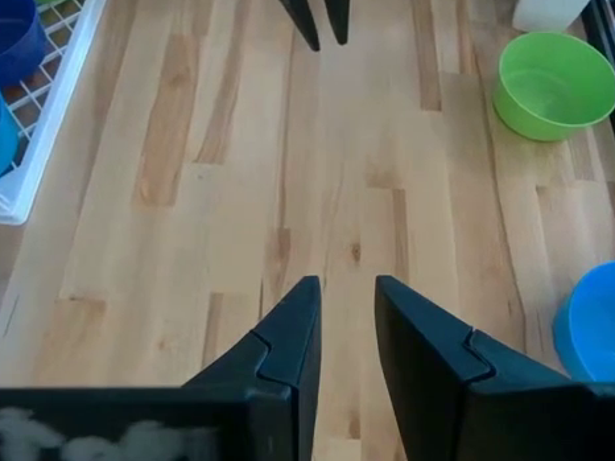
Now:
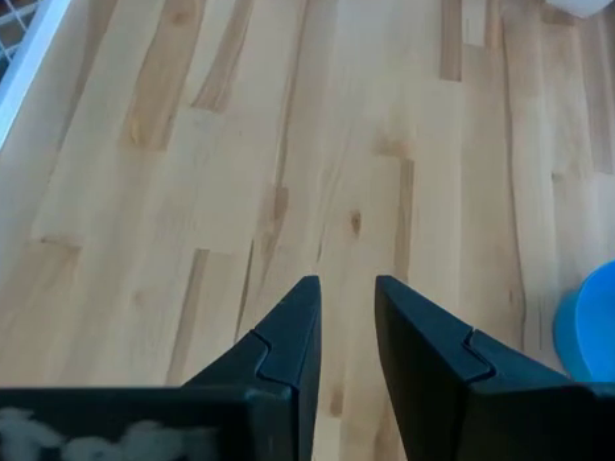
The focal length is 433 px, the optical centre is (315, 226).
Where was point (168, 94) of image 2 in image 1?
[172, 152]
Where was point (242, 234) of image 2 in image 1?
[251, 275]
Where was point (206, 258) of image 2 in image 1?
[221, 301]
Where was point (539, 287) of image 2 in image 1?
[535, 294]
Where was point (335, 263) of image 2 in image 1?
[340, 293]
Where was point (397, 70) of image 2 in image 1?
[381, 106]
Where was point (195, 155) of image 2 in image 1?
[202, 205]
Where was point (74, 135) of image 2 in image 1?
[91, 199]
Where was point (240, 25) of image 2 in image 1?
[232, 82]
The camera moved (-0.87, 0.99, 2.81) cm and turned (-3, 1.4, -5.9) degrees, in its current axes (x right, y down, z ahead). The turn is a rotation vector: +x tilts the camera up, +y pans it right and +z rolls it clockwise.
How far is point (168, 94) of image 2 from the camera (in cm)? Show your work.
Match in image 1: (172, 152)
Lens distortion: small
With the camera's turn undone = (172, 152) rotated by (3, -1.4, 5.9) degrees = (168, 113)
Parallax in y = 113 − 94 = 19 px
Pixels from centre = 113 − 226 = -113 px
Depth = (focal length × move down − pixels from centre × move ahead) ÷ parallax = (433 × 0.99 − (-113) × 2.81) ÷ 19 = (428.67 − (-317.53)) ÷ 19 = 746.2 ÷ 19 = 39.3 cm
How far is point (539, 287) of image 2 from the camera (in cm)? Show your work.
Match in image 1: (535, 294)
Lens distortion: small
With the camera's turn undone = (535, 294) rotated by (3, -1.4, 5.9) degrees = (513, 292)
Parallax in x = 513 − 539 = -26 px
Pixels from centre = 513 − 315 = 198 px
Depth = (focal length × move right − pixels from centre × move ahead) ÷ parallax = (433 × (-0.87) − 198 × 2.81) ÷ (-26) = (-376.71 − 556.38) ÷ (-26) = -933.09 ÷ (-26) = 35.9 cm
